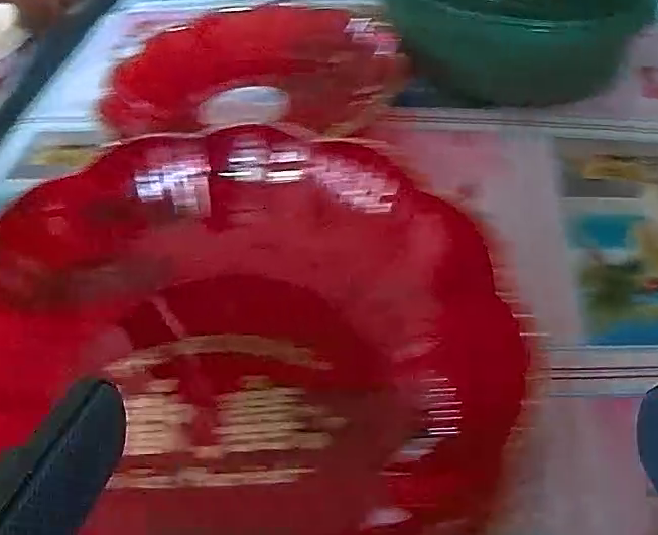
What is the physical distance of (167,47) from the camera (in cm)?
34.0

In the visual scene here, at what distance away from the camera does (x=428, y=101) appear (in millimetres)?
321

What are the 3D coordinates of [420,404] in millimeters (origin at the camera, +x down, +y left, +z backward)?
(45, -29, -199)

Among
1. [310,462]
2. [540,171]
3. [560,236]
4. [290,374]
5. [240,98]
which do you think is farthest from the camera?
[240,98]

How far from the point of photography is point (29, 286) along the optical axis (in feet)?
0.710

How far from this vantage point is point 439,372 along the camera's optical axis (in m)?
0.198

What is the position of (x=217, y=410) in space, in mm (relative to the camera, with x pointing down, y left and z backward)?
(49, 38, -206)

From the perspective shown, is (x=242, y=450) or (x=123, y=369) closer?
(x=242, y=450)

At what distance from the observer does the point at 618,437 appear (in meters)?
0.188

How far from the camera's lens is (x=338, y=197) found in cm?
22.7

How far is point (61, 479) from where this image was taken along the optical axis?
0.090m

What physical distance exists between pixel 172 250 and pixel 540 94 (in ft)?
0.658

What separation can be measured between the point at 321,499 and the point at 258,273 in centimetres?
9.3

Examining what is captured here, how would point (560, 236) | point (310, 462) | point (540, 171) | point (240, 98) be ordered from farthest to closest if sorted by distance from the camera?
1. point (240, 98)
2. point (540, 171)
3. point (560, 236)
4. point (310, 462)

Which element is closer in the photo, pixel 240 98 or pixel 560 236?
pixel 560 236

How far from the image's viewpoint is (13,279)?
0.697ft

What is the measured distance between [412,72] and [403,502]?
9.67 inches

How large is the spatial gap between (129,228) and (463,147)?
0.161m

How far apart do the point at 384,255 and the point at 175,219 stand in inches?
3.38

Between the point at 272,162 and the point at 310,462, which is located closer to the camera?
the point at 310,462

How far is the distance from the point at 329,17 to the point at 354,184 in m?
0.168

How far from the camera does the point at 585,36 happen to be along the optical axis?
0.860ft

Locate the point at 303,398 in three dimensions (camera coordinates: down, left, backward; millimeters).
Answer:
(44, 9, -207)
